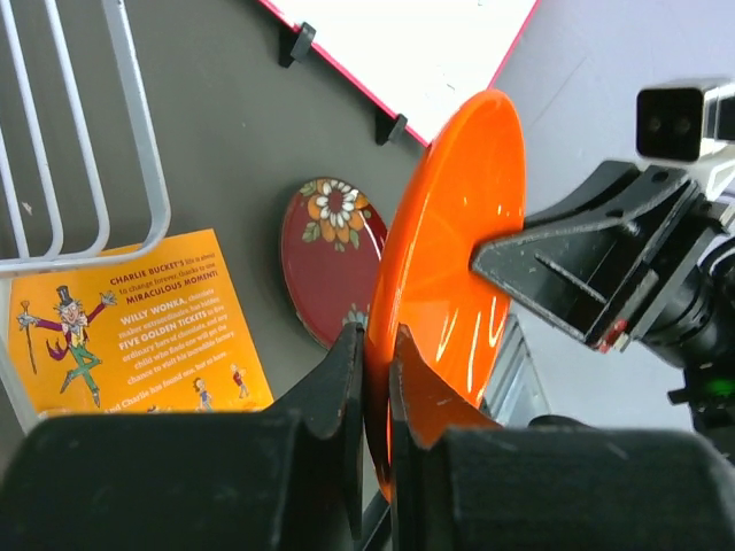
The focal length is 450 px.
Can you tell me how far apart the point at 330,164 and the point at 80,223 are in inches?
9.14

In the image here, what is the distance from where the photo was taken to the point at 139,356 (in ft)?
0.779

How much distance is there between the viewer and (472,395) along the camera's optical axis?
0.747ft

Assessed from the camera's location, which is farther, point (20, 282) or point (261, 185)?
point (261, 185)

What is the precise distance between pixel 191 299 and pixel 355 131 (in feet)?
0.903

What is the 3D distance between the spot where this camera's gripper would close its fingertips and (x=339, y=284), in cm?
24.5

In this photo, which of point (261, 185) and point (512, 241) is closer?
point (512, 241)

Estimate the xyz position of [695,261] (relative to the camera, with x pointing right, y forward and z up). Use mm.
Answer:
(164, 227, 8)

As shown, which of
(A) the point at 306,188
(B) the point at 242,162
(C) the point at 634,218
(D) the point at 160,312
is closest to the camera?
(C) the point at 634,218

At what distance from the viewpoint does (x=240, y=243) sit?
0.324 meters

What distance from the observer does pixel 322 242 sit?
15.11 inches

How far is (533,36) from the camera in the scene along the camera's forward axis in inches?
22.65

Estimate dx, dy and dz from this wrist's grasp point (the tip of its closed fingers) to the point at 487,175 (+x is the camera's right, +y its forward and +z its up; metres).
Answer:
(0.047, 0.039, 0.062)

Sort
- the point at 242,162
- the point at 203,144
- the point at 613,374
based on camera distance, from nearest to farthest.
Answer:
1. the point at 203,144
2. the point at 242,162
3. the point at 613,374

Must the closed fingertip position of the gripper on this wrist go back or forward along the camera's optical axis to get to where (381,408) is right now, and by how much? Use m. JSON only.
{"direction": "back", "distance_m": 0.041}

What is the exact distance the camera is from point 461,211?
0.191 metres

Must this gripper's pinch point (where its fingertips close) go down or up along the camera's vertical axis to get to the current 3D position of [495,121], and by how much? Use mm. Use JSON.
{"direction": "up", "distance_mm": 77}

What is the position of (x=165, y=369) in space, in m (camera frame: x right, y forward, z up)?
(-0.115, 0.248, -0.052)

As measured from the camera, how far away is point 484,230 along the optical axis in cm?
21.1

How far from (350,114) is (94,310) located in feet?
1.084

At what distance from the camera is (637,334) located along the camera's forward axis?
0.763ft

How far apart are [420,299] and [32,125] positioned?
220mm

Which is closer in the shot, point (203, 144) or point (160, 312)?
point (160, 312)

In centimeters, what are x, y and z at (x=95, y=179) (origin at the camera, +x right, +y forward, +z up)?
(-15.7, 25.1, 5.5)

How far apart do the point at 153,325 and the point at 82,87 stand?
143 mm

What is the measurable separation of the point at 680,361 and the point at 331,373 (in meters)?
0.282

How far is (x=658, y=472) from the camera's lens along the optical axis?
31 mm
